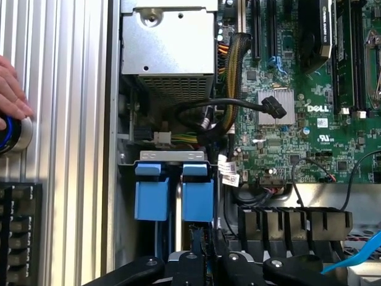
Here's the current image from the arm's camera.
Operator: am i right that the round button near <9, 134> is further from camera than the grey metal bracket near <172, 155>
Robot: yes
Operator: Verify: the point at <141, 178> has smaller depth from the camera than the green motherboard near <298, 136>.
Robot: yes
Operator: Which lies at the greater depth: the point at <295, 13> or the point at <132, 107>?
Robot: the point at <295, 13>
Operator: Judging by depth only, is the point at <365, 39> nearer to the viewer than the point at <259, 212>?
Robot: no
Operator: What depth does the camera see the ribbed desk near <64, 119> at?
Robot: about 33.6 cm
